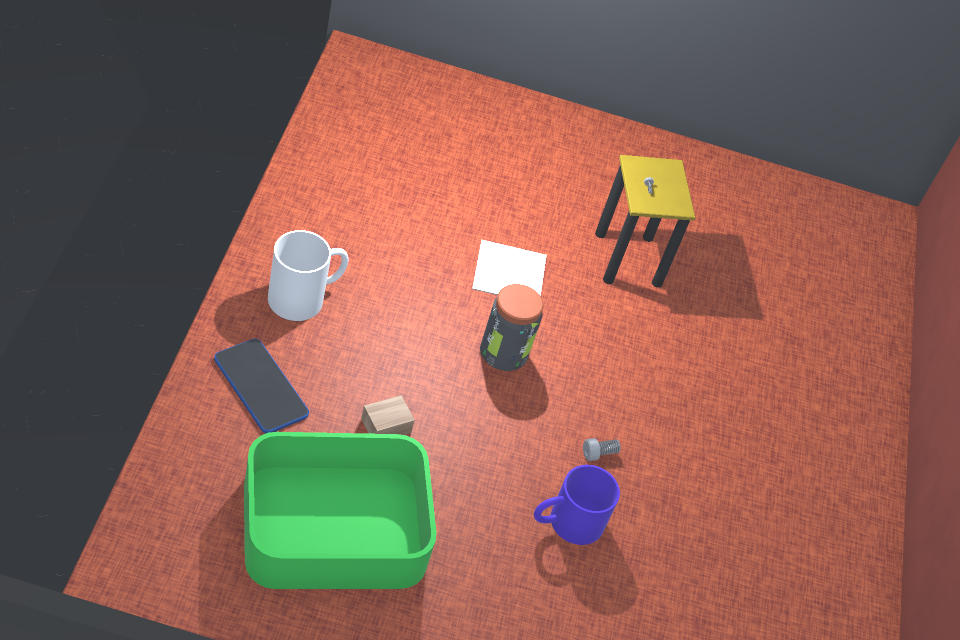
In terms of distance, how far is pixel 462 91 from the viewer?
2593 millimetres

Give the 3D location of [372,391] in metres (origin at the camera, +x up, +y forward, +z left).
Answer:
(-0.101, 2.145, 0.152)

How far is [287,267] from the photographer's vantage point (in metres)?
2.12

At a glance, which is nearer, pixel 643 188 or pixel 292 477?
pixel 292 477

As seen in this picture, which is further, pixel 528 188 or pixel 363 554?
pixel 528 188

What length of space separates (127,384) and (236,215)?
1.810 ft

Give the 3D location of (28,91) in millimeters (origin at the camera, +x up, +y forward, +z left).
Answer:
(552, 3659, 1091)

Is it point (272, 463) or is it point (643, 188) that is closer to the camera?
point (272, 463)

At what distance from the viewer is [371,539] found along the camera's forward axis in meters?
1.99

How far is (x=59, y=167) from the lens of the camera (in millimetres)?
3521

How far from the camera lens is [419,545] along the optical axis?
199.4 centimetres

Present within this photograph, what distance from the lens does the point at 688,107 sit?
8.476 feet

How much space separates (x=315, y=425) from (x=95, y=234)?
150.8 centimetres

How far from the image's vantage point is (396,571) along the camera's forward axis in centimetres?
191.5

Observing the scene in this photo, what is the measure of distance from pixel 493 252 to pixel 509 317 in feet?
0.84

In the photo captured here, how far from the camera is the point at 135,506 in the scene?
1.95 metres

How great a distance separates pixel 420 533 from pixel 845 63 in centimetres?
106.7
